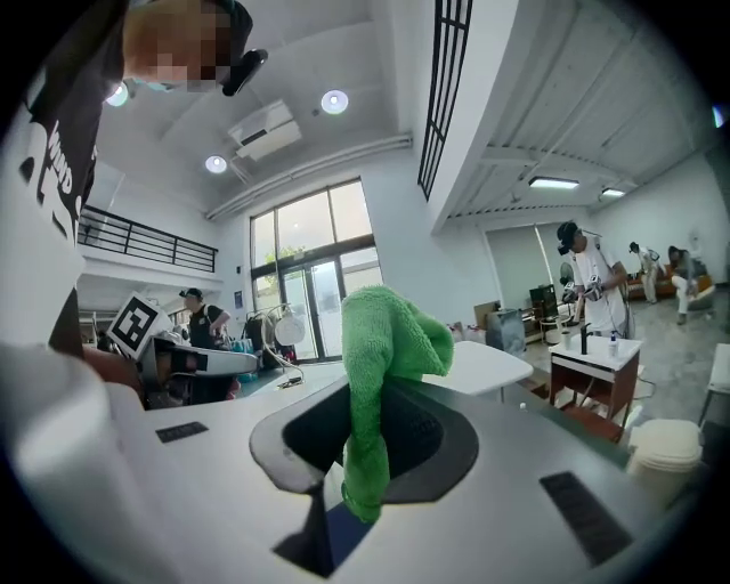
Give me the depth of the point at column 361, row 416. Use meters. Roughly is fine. 0.08 m
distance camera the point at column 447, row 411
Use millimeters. 67 mm
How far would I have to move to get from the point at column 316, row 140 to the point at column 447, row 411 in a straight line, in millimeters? 5489 mm
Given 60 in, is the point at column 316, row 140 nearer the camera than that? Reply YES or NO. NO
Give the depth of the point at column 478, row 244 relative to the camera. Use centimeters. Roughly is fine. 322 cm
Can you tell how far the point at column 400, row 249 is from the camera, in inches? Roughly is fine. 137 in
